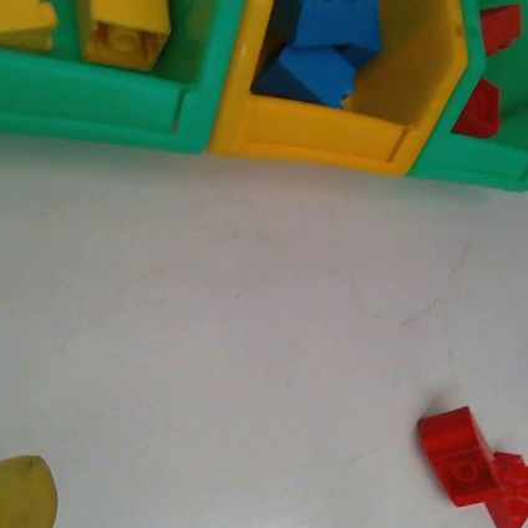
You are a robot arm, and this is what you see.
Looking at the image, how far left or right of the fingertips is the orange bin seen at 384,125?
right 45 mm
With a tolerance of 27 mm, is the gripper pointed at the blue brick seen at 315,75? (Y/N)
N
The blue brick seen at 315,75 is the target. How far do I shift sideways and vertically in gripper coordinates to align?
right 10 mm / up 67 mm
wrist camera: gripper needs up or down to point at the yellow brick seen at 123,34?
up
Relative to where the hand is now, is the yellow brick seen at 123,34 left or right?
left
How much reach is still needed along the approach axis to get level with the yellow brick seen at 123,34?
163 mm
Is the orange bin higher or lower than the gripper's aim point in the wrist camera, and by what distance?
up 44 mm
